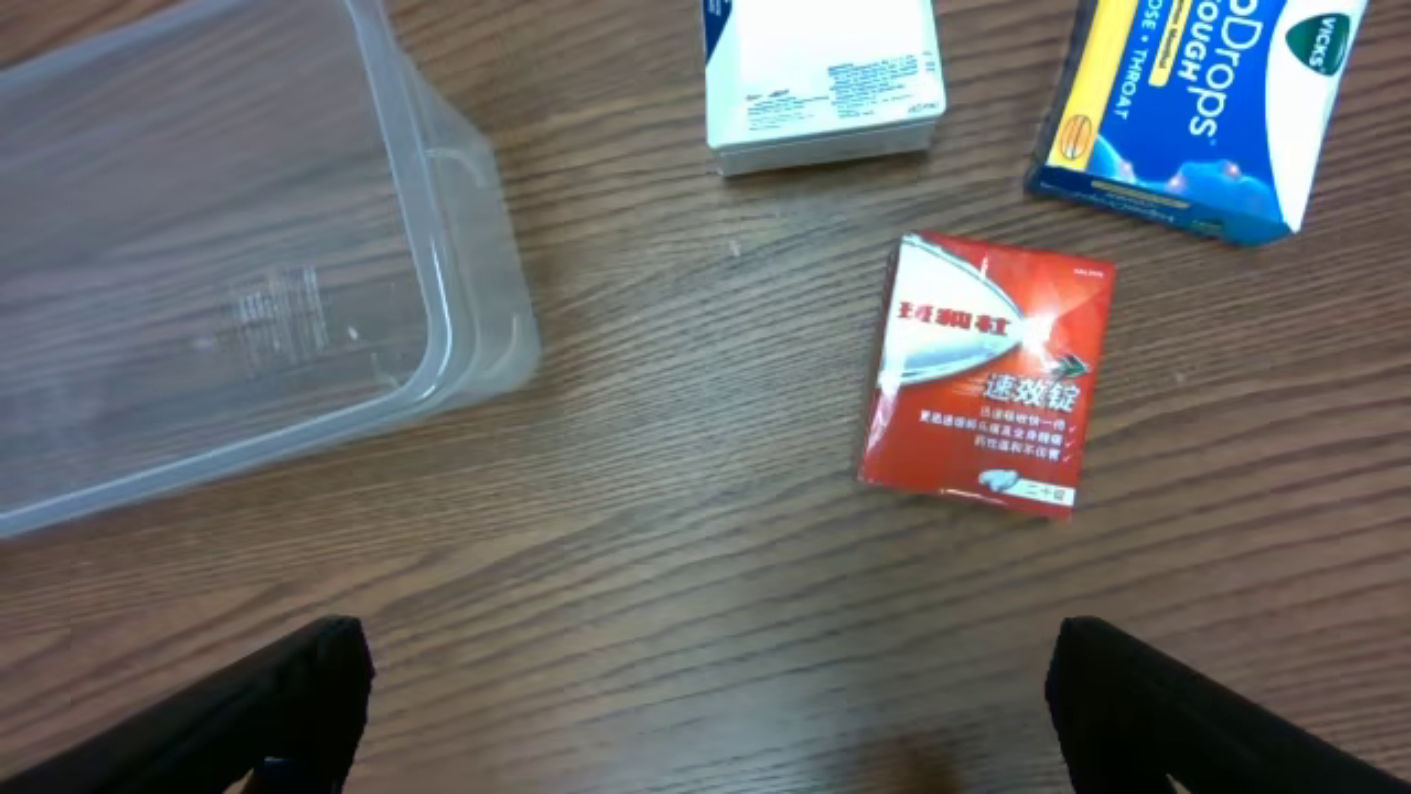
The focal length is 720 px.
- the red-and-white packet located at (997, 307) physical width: 7.0 centimetres
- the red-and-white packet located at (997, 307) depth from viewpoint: 24.0 centimetres
